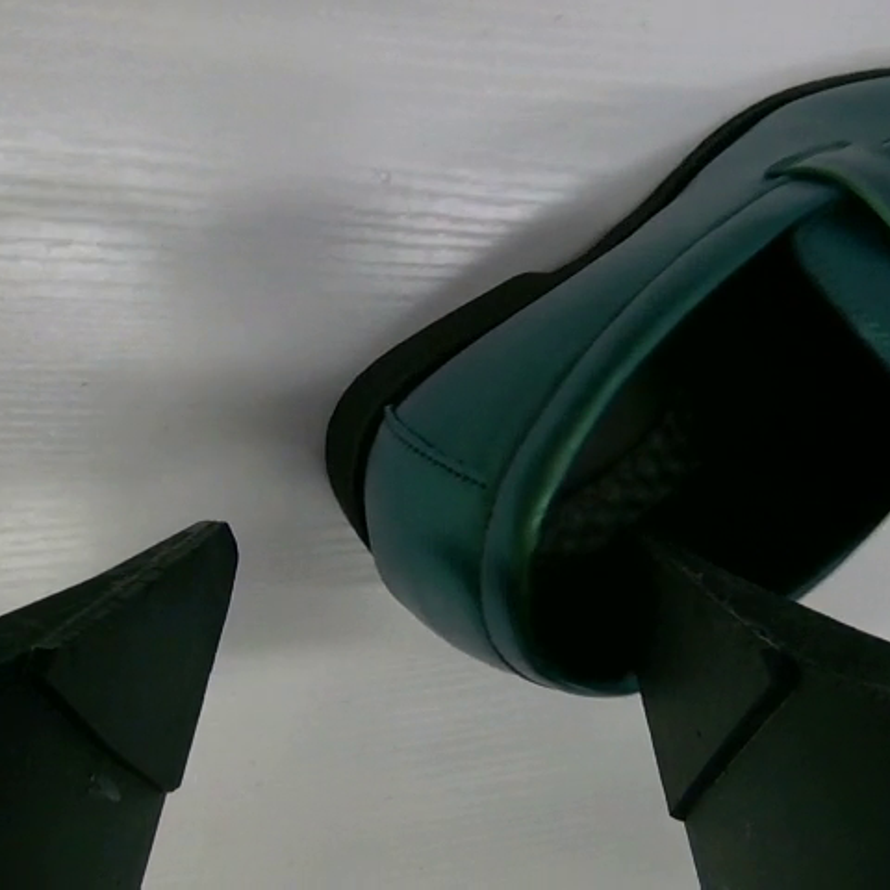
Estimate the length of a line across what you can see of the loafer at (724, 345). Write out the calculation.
Real span ≈ 11.3 cm
Endpoints: (634, 212), (857, 542)
Span in the image = √((857 - 634)² + (542 - 212)²) = 398 px
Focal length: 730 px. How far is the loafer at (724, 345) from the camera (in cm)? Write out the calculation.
Distance from the camera = focal length · real span / span in the image = 730 · 11.3 / 398 = 20.7 cm
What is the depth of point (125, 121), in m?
0.179
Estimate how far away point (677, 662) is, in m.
0.112
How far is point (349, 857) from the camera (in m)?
0.255
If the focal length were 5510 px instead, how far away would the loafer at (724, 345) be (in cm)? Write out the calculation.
Distance from the camera = focal length · real span / span in the image = 5510 · 11.3 / 398 = 156.4 cm
